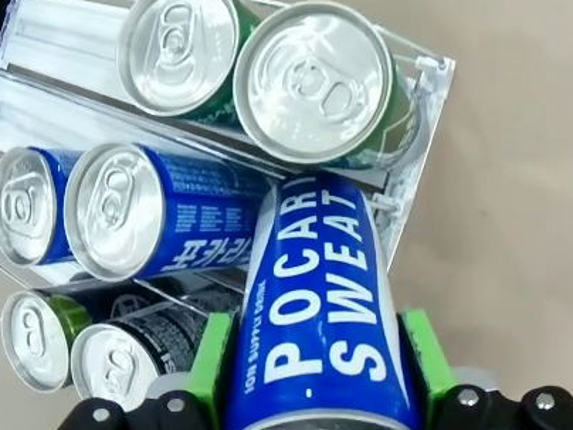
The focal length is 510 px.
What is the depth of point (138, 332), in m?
0.198
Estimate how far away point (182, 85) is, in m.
0.166
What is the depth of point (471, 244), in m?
0.279
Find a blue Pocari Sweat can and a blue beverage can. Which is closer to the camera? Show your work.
Blue Pocari Sweat can: pixel (324, 410), depth ≈ 9.9 cm
Blue beverage can: pixel (30, 173), depth ≈ 18.2 cm
Compare the depths: 9.9 < 18.2
Closer to the camera: blue Pocari Sweat can
